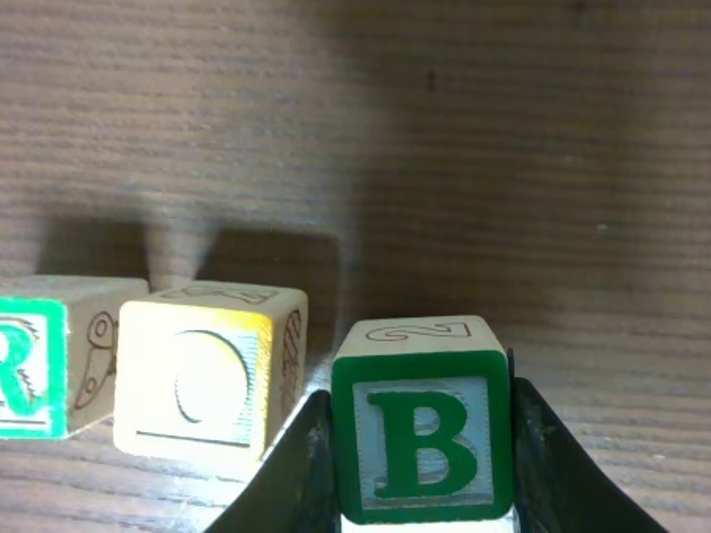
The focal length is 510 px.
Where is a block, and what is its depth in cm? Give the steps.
Position in the image: (419, 376)
Opposite edges: (336, 423), (509, 416)
Size in the image = sqrt((509 - 336)^2 + (423 - 416)^2) = 173 px
Physical size: about 2.8 cm
Depth = focal length * physical size / size in the image = 510 * 2.8 / 173 = 8.3 cm
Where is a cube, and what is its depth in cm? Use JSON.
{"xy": [213, 335], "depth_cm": 9.4}
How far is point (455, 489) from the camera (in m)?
0.08
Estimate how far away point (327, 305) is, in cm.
12.4
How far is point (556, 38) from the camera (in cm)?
11.9
